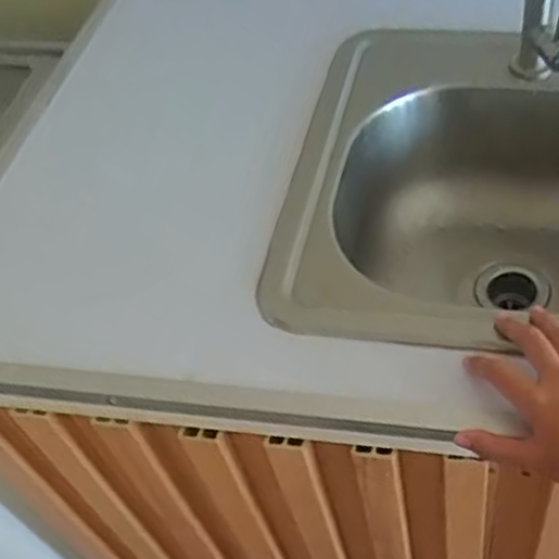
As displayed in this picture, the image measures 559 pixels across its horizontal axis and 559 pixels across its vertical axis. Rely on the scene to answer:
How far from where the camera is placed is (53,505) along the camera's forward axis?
780 millimetres

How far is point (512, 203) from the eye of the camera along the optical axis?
0.763 metres

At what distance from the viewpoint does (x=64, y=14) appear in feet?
3.828

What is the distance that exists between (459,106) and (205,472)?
394 mm

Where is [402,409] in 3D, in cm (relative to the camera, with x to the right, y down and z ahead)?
(8.3, 8.8, 51.4)

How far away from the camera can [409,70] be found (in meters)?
0.794

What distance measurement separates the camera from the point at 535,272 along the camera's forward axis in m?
0.747

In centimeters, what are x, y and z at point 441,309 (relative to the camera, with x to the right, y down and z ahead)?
(11.7, 2.2, 54.9)

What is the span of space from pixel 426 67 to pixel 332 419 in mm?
419

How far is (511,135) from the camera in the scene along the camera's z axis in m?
0.726

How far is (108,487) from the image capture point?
0.706m

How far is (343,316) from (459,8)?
462mm

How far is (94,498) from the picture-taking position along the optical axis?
0.731m

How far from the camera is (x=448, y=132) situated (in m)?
0.728

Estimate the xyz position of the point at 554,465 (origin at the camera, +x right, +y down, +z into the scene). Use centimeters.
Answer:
(16.9, 11.4, 45.4)
